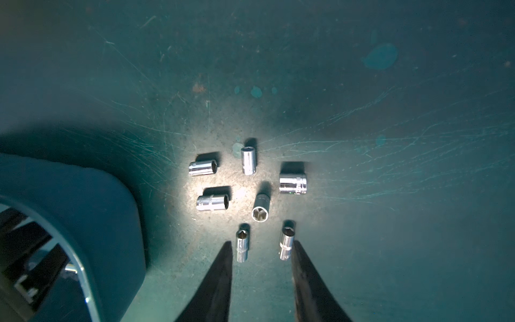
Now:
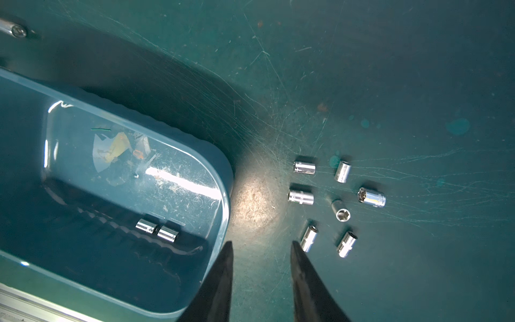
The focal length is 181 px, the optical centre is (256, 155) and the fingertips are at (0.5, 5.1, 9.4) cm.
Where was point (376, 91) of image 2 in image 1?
[254, 43]
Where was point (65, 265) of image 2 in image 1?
out of view
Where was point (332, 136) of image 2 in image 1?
[223, 120]
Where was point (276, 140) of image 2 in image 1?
[165, 143]
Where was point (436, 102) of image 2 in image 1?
[338, 32]
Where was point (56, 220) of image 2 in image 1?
out of view
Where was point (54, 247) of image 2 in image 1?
out of view
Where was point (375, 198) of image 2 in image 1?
[293, 184]
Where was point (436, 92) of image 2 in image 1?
[332, 18]
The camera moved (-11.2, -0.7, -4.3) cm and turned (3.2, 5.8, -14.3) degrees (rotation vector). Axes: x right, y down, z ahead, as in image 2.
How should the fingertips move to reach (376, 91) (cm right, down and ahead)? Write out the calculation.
Same point in image 1: (254, 43)
Lens distortion: small
With the camera's turn undone = (254, 43) rotated by (-3.2, -5.8, 14.3) degrees = (262, 57)
Disparity in x = 262 - 376 = -114 px
Pixels from centre = 262 - 256 = 6 px
Depth = (focal length * move right - pixels from centre * move ahead) / disparity = (181 * (-11.2) - 6 * (-4.3)) / (-114) = (-2027.2 - (-25.8)) / (-114) = -2001.4 / (-114) = 17.6 cm
Right of the camera: about 11.8 cm
Down from the camera: about -5.9 cm
Offset = (right, down, depth) - fingertips = (11.8, -5.9, 17.6) - (0.5, 5.1, 9.4) = (11.3, -11.0, 8.2) cm
Between the fingers? no
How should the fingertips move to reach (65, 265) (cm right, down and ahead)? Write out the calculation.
Same point in image 1: out of view, so can't triangulate
Depth: about 17.6 cm
Right of the camera: about -18.7 cm
Down from the camera: about 10.0 cm
Offset = (right, down, depth) - fingertips = (-18.7, 10.0, 17.6) - (0.5, 5.1, 9.4) = (-19.2, 4.9, 8.2) cm
Between the fingers? no
